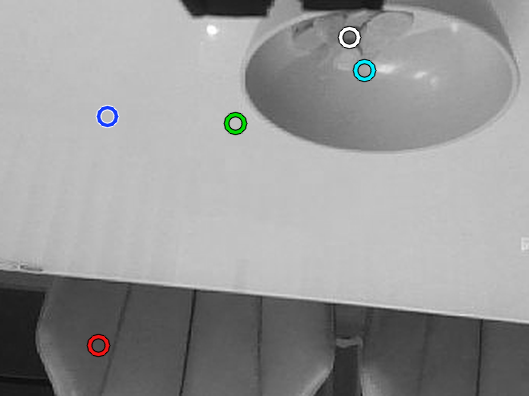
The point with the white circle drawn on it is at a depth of 40.2cm.
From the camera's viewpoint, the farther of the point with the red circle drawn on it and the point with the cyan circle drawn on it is the point with the red circle drawn on it.
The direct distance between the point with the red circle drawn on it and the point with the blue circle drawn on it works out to 76.3cm.
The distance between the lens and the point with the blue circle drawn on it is 53.5cm.
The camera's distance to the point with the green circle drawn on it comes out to 53.1cm.
